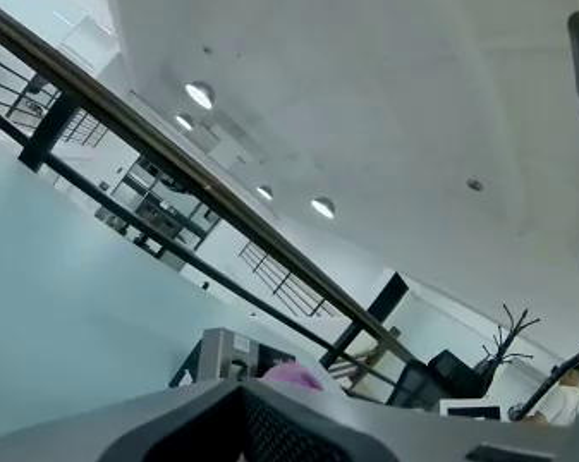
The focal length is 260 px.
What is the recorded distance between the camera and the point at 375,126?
3.350 m

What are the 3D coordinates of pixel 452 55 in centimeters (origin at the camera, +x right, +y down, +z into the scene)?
(162.7, -168.4, 213.0)

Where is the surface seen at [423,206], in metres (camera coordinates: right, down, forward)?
(2.003, -0.366, 3.775)

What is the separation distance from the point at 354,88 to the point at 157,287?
341.5 centimetres

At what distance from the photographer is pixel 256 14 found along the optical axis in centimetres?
269.4

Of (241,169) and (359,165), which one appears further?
(241,169)

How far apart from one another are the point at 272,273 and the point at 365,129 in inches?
151.46

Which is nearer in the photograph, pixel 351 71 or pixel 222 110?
pixel 351 71

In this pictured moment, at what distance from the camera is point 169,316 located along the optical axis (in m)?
0.421

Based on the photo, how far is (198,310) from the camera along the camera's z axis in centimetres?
55.0

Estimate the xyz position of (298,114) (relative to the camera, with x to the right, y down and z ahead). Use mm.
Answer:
(169, -1847, 3976)

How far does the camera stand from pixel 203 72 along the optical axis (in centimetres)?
389.0

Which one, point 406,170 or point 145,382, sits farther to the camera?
point 406,170

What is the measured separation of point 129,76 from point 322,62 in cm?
391.1

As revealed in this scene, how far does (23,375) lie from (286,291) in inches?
221.21

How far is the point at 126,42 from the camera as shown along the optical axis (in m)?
2.893

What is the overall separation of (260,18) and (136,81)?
11.424 feet

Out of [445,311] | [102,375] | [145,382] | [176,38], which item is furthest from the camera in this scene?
[445,311]

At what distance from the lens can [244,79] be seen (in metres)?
3.805

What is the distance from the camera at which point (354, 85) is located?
10.022 ft

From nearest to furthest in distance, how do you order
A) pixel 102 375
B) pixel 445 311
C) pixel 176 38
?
1. pixel 102 375
2. pixel 176 38
3. pixel 445 311

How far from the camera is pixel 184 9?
2.716 meters

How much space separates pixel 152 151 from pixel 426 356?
5244mm
